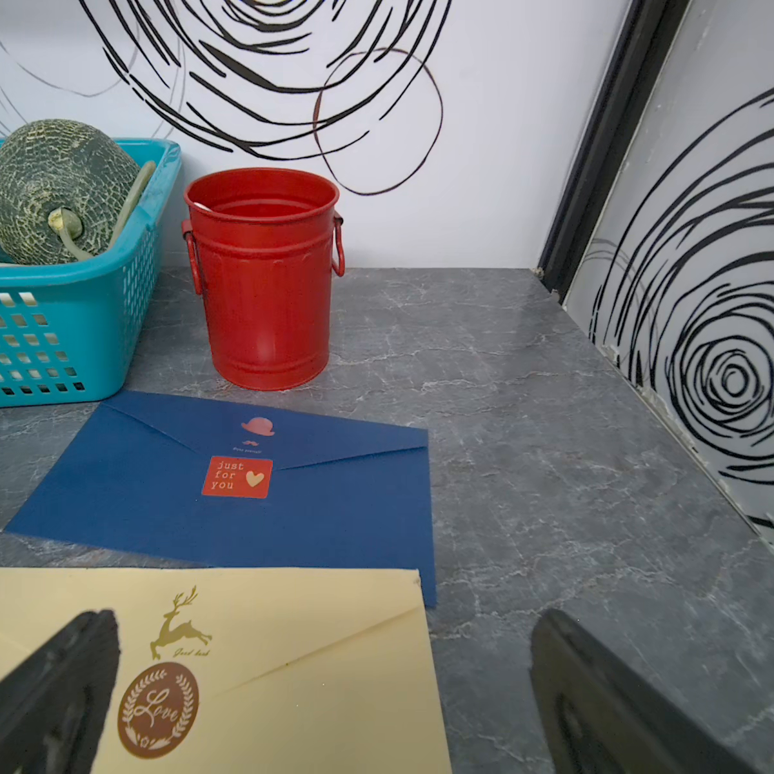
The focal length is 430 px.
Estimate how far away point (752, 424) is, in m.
0.299
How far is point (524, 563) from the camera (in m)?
0.220
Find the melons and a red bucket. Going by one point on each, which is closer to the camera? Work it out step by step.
Melons: at (58, 189), depth ~ 30.5 cm
Red bucket: at (264, 300), depth ~ 26.9 cm
Depths: 26.9 < 30.5
Closer: red bucket
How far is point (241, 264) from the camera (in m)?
0.254
